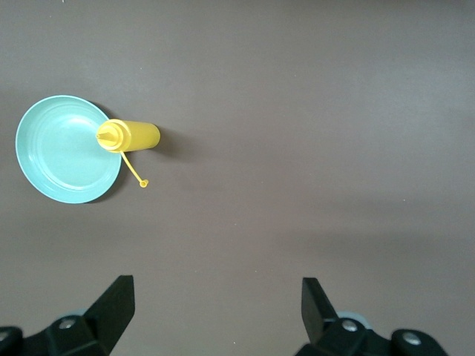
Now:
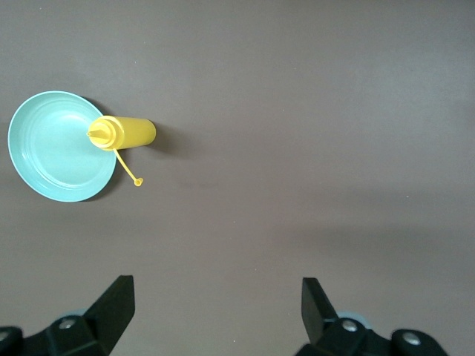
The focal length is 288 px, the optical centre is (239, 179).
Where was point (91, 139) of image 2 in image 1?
[99, 141]
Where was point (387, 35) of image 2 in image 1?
[384, 45]
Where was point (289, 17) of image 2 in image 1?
[290, 26]
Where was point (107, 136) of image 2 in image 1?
[114, 139]
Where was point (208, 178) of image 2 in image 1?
[211, 181]
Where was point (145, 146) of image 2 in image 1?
[150, 149]
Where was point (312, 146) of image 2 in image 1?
[311, 150]
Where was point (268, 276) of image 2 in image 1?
[268, 277]
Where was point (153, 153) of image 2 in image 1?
[156, 156]
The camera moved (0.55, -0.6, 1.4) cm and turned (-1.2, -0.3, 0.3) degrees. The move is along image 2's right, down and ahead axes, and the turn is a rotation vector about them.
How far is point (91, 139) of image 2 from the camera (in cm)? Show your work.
Match in image 1: (99, 141)
Lens distortion: small
With the camera's turn undone = (99, 141) rotated by (1.2, 0.3, -0.3) degrees = (100, 136)
Disparity in x = 100 - 91 = 9 px, too small to triangulate
Depth by eye: about 37.3 cm
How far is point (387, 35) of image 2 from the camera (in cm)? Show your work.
Match in image 1: (384, 45)
Lens distortion: small
With the camera's turn undone = (384, 45) rotated by (1.2, 0.3, -0.3) degrees = (387, 36)
Disparity in y = 36 - 35 = 1 px, too small to triangulate
Depth by eye: about 47.3 cm
